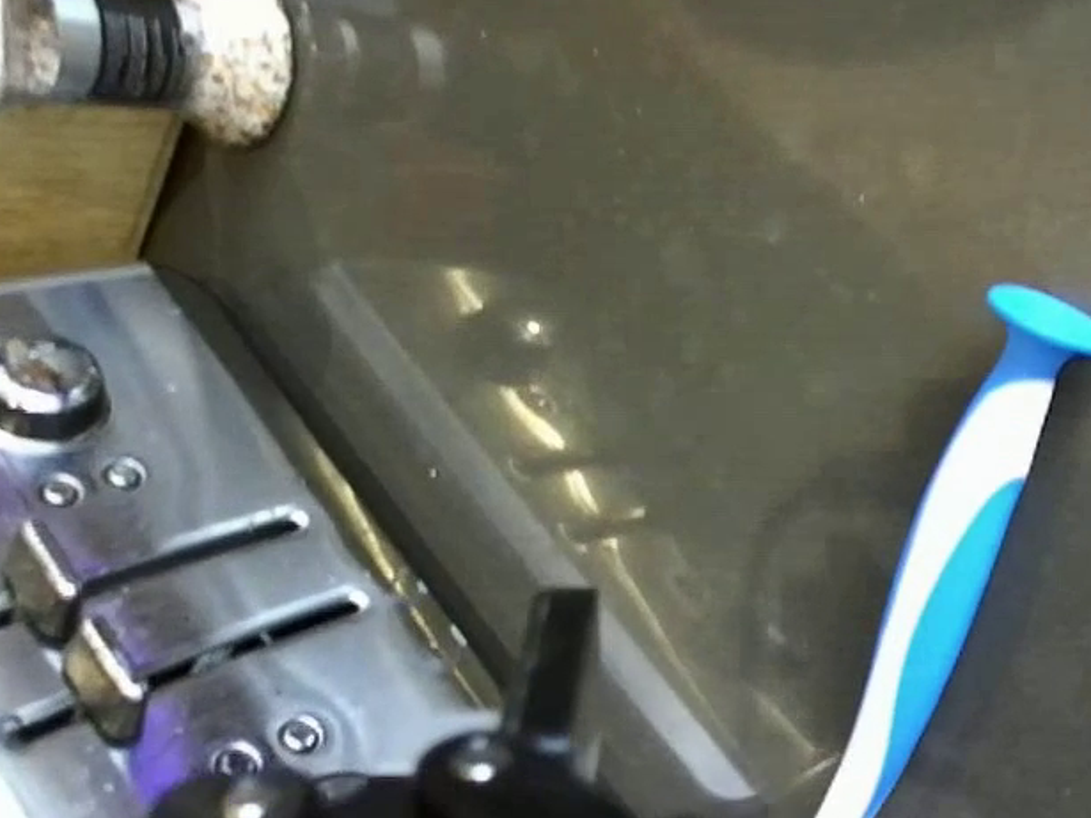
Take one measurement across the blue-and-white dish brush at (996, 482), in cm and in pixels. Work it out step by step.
Real size ~ 13.7 cm
Edges: (886, 800), (1060, 298)
Size in pixels = sqrt((1060 - 886)**2 + (800 - 298)**2) = 531 px
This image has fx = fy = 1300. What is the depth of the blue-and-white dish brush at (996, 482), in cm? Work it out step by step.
Depth = focal length * real size / size in pixels = 1300 * 13.7 / 531 = 33.5 cm
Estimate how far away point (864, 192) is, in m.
0.322
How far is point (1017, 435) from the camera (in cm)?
30.6
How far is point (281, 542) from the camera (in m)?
0.399
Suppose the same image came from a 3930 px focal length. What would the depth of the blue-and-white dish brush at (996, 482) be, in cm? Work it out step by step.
Depth = focal length * real size / size in pixels = 3930 * 13.7 / 531 = 101.4 cm
